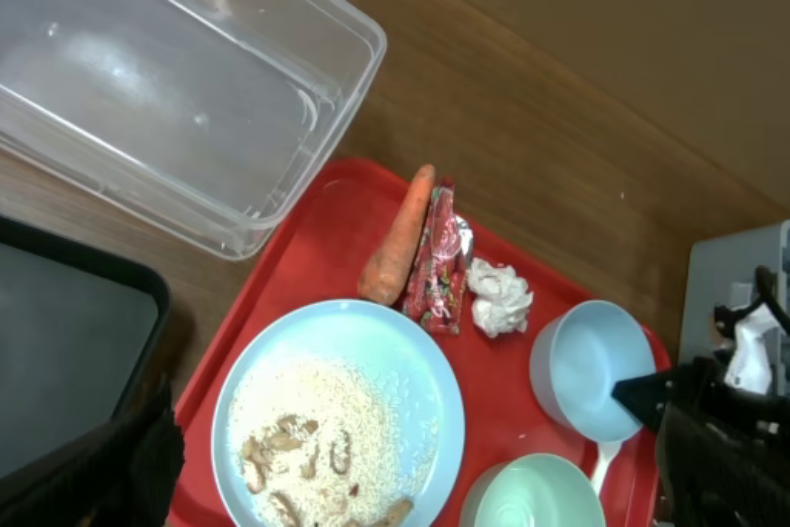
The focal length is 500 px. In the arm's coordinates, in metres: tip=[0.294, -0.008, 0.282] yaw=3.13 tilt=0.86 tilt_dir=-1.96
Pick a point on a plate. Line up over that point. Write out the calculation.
Plate: at (351, 332)
Where the gripper would land: (256, 419)
Error right in the picture ≈ 0.064 m
Error up in the picture ≈ 0.066 m
Picture right, in the arm's axes = (cos(yaw), sin(yaw)) = (cos(3.13), sin(3.13)) = (-1.000, 0.012)
Picture up, in the arm's axes = (-sin(yaw), cos(yaw)) = (-0.012, -1.000)
Move = error right · picture right + error up · picture up = 0.064 · (-1.000, 0.012) + 0.066 · (-0.012, -1.000) = (-0.065, -0.065) m
Goal = tip + move = (0.294, -0.008) + (-0.065, -0.065) = (0.229, -0.073) m
Distance to move = √((-0.065)² + (-0.065)²) = 0.092 m
Lined up to begin with (within 0.02 m)? 0.092 ≥ 0.02, so no
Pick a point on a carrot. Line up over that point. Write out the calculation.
Carrot: at (382, 279)
Where the gripper would land: (256, 419)
Error right in the picture ≈ 0.080 m
Error up in the picture ≈ 0.103 m
Picture right, in the arm's axes = (cos(yaw), sin(yaw)) = (cos(3.13), sin(3.13)) = (-1.000, 0.012)
Picture up, in the arm's axes = (-sin(yaw), cos(yaw)) = (-0.012, -1.000)
Move = error right · picture right + error up · picture up = 0.080 · (-1.000, 0.012) + 0.103 · (-0.012, -1.000) = (-0.081, -0.102) m
Goal = tip + move = (0.294, -0.008) + (-0.081, -0.102) = (0.213, -0.110) m
Distance to move = √((-0.081)² + (-0.102)²) = 0.130 m
Lined up to begin with (within 0.02 m)? 0.130 ≥ 0.02, so no
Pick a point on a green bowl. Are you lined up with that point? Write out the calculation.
Green bowl: at (533, 490)
Where the gripper would land: (256, 419)
Error right in the picture ≈ 0.228 m
Error up in the picture ≈ -0.054 m
Picture right, in the arm's axes = (cos(yaw), sin(yaw)) = (cos(3.13), sin(3.13)) = (-1.000, 0.012)
Picture up, in the arm's axes = (-sin(yaw), cos(yaw)) = (-0.012, -1.000)
Move = error right · picture right + error up · picture up = 0.228 · (-1.000, 0.012) + (-0.054) · (-0.012, -1.000) = (-0.227, 0.057) m
Goal = tip + move = (0.294, -0.008) + (-0.227, 0.057) = (0.067, 0.049) m
Distance to move = √((-0.227)² + 0.057²) = 0.234 m
Lined up (within 0.02 m)? 0.234 ≥ 0.02, so no
